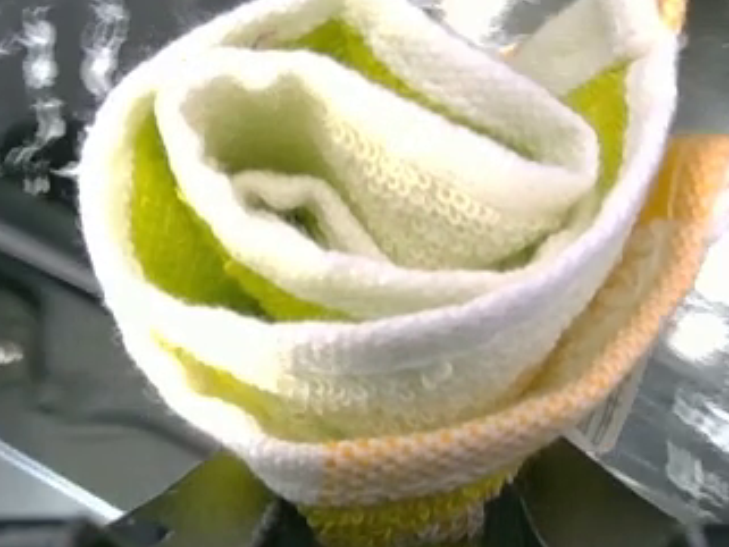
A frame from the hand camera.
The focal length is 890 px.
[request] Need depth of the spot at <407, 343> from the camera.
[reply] 3.0 inches
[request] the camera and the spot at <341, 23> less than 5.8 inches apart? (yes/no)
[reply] Yes
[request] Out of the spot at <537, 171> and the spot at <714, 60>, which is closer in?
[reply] The spot at <537, 171>
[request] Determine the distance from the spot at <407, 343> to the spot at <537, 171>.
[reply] 0.8 inches
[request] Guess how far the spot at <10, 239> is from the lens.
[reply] 17.7 inches
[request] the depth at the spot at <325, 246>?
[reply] 3.5 inches
